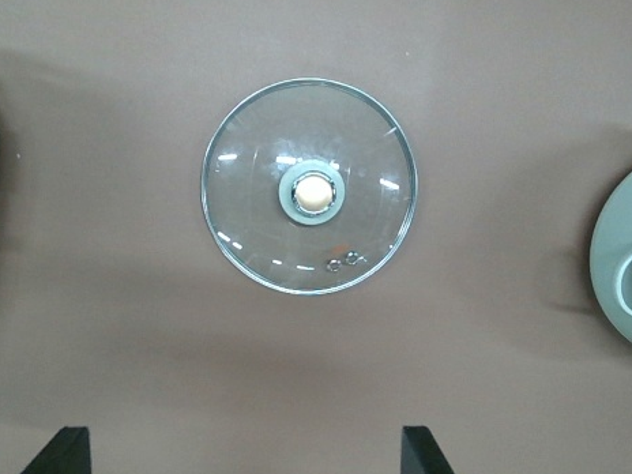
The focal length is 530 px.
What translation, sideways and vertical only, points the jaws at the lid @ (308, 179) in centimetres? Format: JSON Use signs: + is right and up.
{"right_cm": 3.9, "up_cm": 9.0}
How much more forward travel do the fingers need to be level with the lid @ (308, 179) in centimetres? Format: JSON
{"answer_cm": 39.7}
